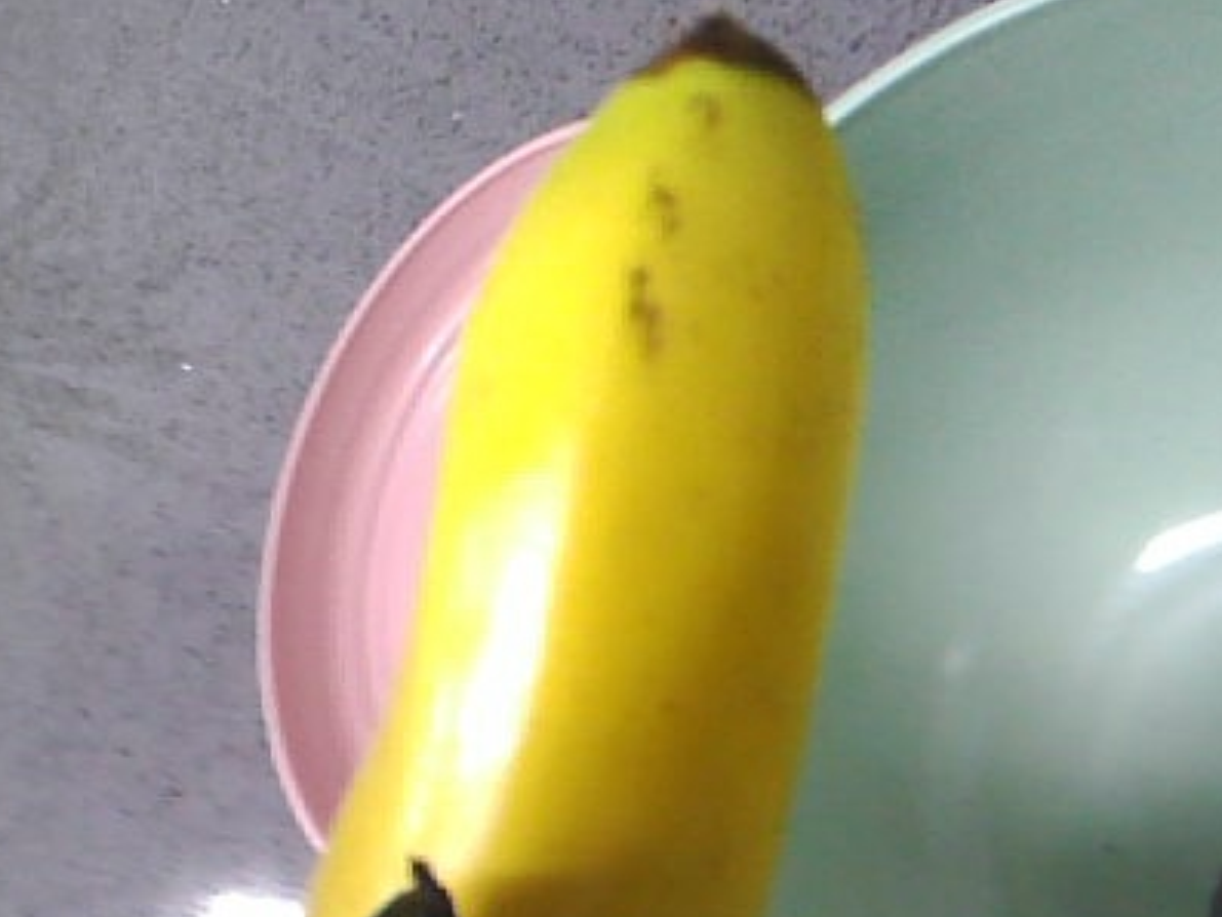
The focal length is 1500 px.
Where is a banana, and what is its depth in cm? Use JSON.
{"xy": [589, 746], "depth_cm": 12.0}
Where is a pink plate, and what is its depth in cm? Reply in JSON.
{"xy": [355, 484], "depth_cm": 42.1}
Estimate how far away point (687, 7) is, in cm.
41.2
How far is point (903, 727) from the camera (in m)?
0.268
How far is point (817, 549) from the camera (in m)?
0.131
